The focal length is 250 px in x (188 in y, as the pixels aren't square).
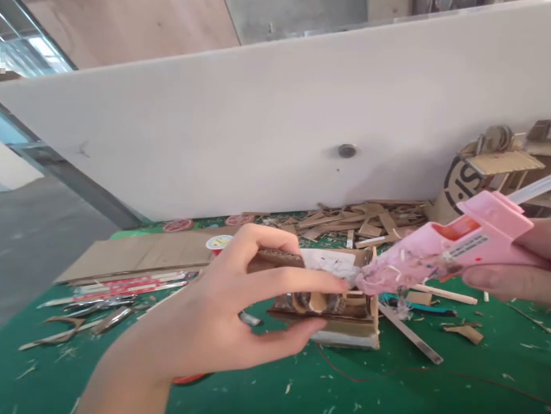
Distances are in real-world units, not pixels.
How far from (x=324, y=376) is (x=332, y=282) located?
0.830 feet

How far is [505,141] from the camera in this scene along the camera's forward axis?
286 millimetres

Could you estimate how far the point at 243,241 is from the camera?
0.154 meters

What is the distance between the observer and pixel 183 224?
728 millimetres

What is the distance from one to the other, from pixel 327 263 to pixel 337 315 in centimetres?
5.3

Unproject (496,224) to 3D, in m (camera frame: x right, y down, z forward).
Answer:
(0.098, 0.009, 0.092)

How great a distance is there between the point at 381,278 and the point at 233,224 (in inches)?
21.71

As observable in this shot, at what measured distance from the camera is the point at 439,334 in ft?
0.856

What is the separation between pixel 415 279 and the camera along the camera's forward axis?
12.0 centimetres

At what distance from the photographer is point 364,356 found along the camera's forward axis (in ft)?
0.886

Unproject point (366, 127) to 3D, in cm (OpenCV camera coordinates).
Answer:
(16.1, -18.4, 43.9)

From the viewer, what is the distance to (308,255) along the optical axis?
0.665 ft

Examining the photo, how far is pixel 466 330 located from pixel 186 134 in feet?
2.007

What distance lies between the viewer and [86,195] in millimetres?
696

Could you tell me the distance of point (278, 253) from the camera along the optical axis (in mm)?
154

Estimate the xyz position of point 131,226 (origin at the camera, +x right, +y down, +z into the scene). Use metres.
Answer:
(-0.380, 0.079, 0.786)
